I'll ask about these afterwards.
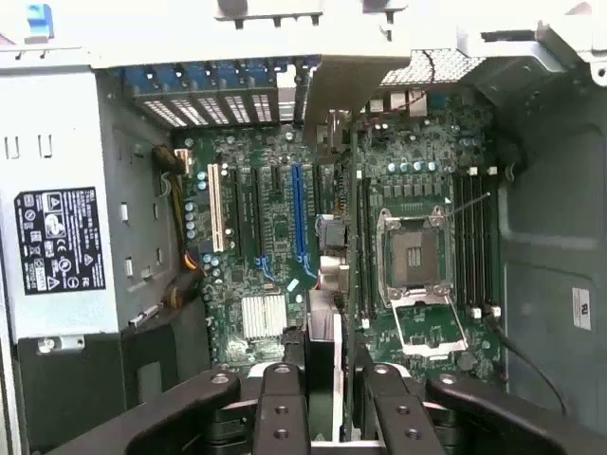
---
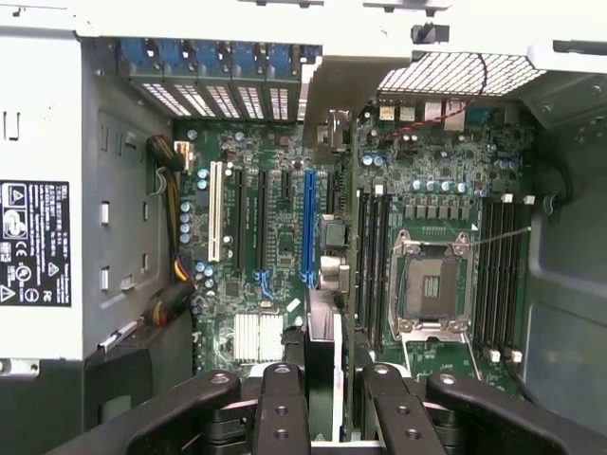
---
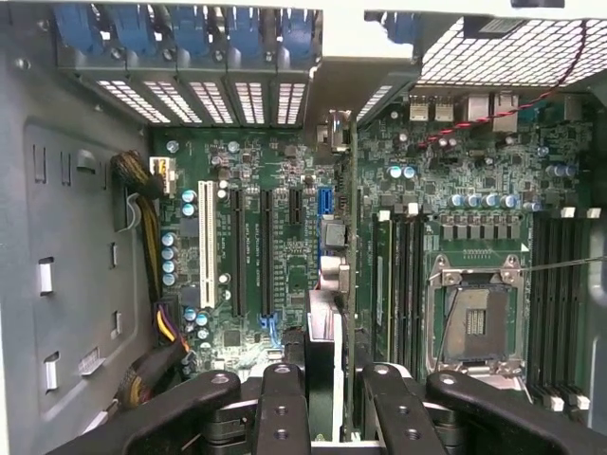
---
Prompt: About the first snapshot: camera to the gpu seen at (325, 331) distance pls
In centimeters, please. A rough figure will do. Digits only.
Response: 13

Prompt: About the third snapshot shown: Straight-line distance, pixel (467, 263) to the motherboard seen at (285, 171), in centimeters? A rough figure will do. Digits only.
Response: 15

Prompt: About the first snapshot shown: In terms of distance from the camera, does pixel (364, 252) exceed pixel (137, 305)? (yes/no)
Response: Yes.

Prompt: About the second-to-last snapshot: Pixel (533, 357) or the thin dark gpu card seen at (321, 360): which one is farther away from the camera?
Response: pixel (533, 357)

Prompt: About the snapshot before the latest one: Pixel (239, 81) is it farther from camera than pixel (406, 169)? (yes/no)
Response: No.

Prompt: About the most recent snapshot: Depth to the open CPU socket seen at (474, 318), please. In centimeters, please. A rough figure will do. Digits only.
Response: 28

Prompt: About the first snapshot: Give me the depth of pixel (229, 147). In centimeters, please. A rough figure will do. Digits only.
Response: 38

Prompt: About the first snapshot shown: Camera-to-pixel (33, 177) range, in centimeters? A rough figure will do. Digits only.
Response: 23

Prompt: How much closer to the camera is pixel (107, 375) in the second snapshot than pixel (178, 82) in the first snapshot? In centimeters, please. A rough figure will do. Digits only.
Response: 6

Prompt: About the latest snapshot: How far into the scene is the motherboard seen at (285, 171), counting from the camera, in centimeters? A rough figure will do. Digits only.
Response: 27

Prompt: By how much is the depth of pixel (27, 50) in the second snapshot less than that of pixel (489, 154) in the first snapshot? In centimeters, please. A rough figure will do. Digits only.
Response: 20

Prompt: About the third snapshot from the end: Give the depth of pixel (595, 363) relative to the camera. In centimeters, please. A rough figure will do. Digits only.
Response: 27

